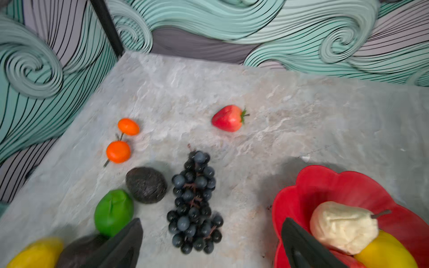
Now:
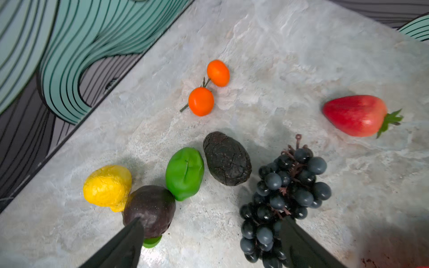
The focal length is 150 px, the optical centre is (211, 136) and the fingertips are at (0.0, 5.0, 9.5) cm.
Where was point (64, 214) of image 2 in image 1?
out of view
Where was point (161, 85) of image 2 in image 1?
[82, 153]
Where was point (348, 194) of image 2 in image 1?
[245, 169]
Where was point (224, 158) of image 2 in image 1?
[139, 183]
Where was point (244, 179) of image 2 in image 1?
[160, 191]
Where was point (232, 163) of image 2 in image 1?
[146, 183]
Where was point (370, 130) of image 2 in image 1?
[236, 124]
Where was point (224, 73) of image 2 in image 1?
[131, 125]
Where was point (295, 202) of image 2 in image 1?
[201, 190]
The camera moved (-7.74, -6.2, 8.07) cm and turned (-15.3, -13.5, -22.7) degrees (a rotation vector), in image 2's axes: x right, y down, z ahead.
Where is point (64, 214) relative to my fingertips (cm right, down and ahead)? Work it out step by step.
In image 1: out of view, so can't triangulate
Depth ≈ 22.2 cm
Right of the camera ≈ -21.8 cm
Down from the camera ≈ 10.8 cm
From the fingertips = (right, down, depth) - fingertips = (-21.8, 10.8, 22.2) - (0.0, 5.0, 9.5) = (-21.8, 5.8, 12.7) cm
If I closed now, would that point be between the fingertips? no
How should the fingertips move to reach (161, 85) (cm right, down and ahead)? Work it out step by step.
In image 1: (82, 153)
Lens distortion: small
Corrected for the turn = (82, 153) rotated by (15.3, 13.5, 22.7) degrees = (140, 74)
Parallax in x = 140 - 161 = -21 px
Pixels from centre = 140 - 211 = -71 px
Depth = (focal length * move right - pixels from centre * move ahead) / parallax = (150 * (-7.74) - (-71) * 8.07) / (-21) = (-1161 - (-572.97)) / (-21) = -588.03 / (-21) = 28.0 cm
Right of the camera ≈ -9.4 cm
Down from the camera ≈ -9.0 cm
From the fingertips = (right, down, depth) - fingertips = (-9.4, -9.0, 28.0) - (0.0, 5.0, 9.5) = (-9.4, -14.0, 18.5) cm
If I closed now, would that point be between the fingertips? no
